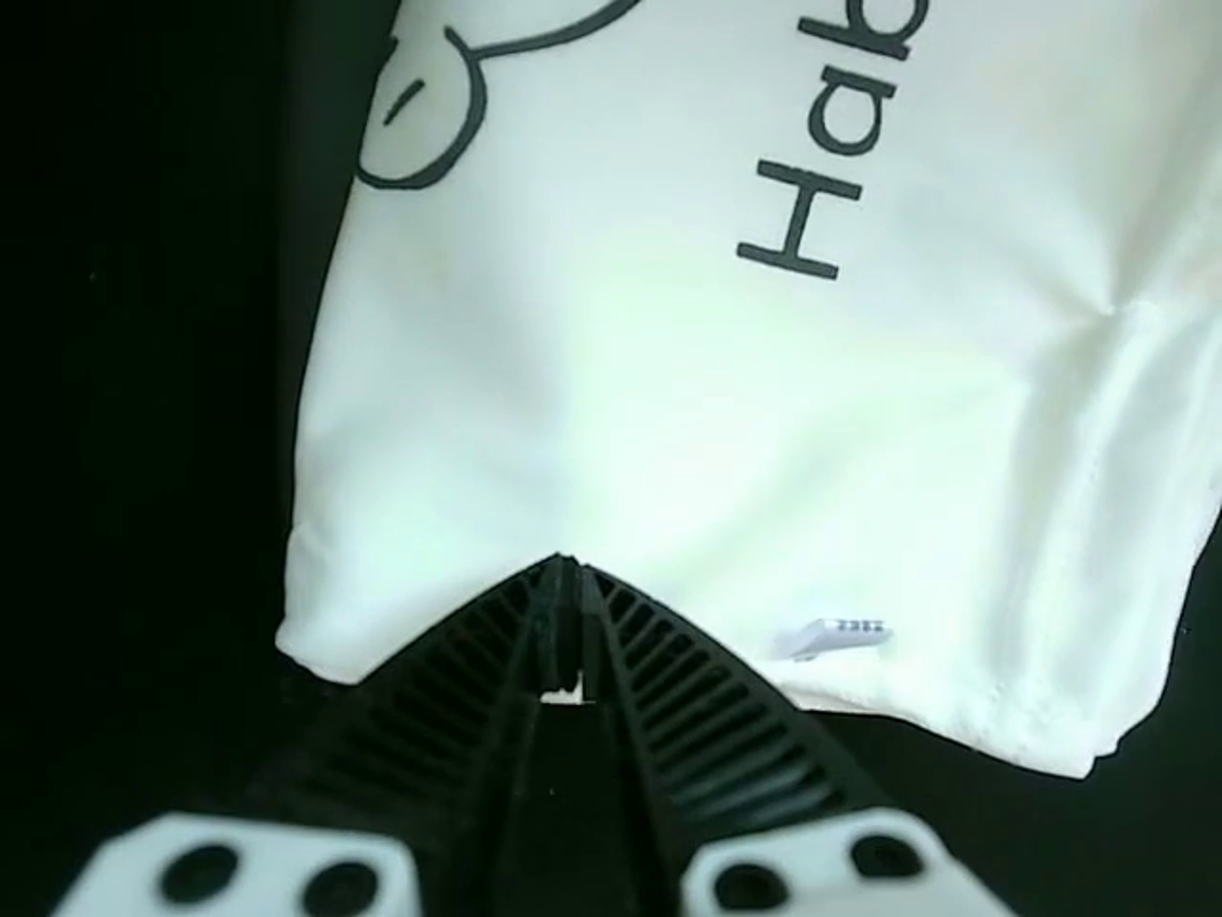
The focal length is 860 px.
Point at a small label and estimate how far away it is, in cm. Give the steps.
Position in the image: (835, 635)
Edge pixels: (773, 648), (885, 624)
Apparent size = sqrt((885 - 773)^2 + (648 - 624)^2) = 115 px
Physical size ≈ 2.1 cm
Distance from the camera = focal length * physical size / apparent size = 860 * 2.1 / 115 = 15.7 cm
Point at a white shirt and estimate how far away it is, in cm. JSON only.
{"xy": [764, 383], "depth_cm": 14.7}
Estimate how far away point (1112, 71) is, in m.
0.139
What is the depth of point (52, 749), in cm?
19.1
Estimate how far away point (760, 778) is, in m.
0.090
